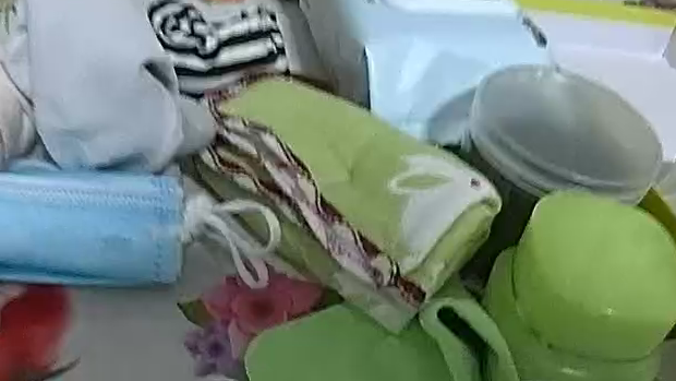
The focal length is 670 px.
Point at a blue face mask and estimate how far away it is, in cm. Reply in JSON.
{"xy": [39, 228], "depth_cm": 19.1}
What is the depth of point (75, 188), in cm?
19.7
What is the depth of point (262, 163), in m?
0.216
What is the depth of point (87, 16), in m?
0.201
